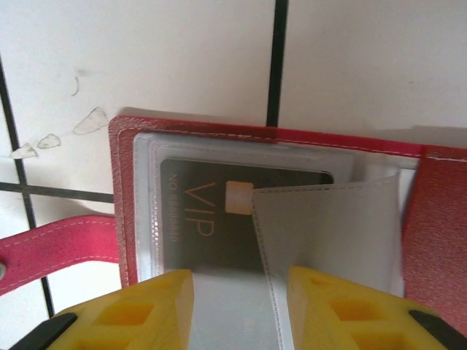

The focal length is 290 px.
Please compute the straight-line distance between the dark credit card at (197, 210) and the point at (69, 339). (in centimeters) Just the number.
4.9
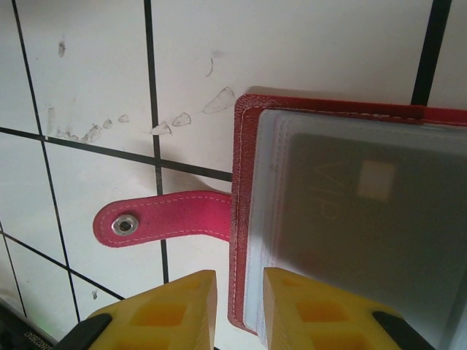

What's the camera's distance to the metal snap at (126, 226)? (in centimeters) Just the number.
12.0
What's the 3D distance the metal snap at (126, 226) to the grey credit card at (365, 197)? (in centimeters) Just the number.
9.2
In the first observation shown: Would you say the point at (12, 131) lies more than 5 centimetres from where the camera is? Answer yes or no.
Yes
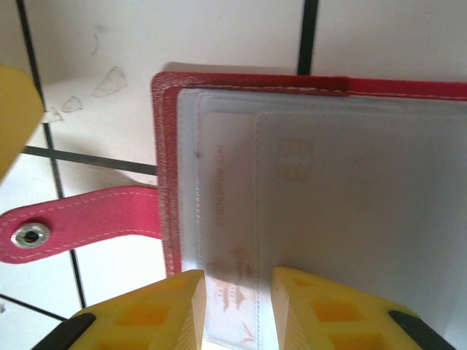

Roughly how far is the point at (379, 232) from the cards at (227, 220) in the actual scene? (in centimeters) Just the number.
4.3
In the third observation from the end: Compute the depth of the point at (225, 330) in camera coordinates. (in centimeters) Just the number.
10.9
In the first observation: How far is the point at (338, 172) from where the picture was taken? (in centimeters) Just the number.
8.5
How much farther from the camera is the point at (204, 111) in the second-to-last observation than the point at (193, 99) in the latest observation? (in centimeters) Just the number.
3.3
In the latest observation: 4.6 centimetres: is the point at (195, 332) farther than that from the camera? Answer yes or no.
Yes
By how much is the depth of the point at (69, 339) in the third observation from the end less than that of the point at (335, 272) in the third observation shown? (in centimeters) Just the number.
2.9
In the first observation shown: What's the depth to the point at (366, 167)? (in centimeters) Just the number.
8.7
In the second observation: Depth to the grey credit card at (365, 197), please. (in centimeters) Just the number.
8.2
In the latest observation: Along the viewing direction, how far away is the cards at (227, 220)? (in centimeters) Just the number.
9.0
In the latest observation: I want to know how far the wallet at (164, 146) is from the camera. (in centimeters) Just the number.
9.3
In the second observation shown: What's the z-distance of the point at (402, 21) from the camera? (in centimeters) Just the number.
7.6
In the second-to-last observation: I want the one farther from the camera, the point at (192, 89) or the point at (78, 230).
point at (78, 230)
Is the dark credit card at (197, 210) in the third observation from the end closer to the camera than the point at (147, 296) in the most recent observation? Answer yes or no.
No
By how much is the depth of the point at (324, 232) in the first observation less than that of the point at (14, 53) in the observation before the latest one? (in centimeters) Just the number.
8.1
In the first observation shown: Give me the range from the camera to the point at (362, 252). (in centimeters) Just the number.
9.2
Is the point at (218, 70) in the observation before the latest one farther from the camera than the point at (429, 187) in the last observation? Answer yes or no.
Yes
